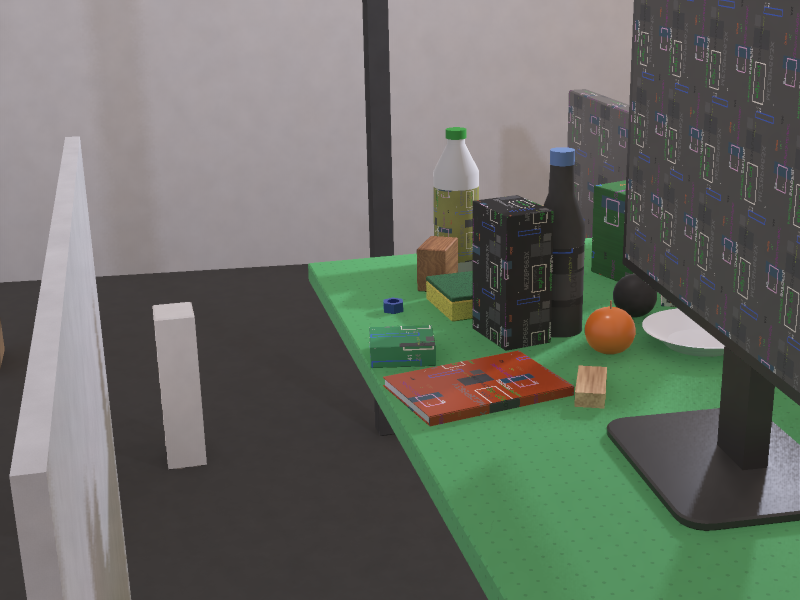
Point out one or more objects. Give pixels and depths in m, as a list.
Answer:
- block [591, 387]: 1.250 m
- bottle [566, 246]: 1.404 m

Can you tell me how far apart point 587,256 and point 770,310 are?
0.797 meters

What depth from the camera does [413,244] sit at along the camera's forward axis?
502.7cm

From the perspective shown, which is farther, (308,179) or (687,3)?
(308,179)

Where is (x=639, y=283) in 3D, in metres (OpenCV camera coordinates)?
(0.306, -0.021, 1.478)

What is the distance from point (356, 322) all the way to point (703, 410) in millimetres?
490

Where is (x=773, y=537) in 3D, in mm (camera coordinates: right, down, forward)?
(317, 201, 981)

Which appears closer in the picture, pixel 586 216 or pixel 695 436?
pixel 695 436

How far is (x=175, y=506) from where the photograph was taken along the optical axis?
2.980m

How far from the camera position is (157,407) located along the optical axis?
3578mm

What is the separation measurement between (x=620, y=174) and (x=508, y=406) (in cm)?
223.8

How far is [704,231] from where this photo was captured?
1.095 meters

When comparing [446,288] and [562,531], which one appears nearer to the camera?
[562,531]

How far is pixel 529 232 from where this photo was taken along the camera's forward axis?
1367 millimetres

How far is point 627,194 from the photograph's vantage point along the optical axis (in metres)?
1.287

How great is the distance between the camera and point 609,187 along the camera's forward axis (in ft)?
5.387

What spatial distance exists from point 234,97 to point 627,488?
12.760 feet

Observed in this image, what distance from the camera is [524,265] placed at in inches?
54.26
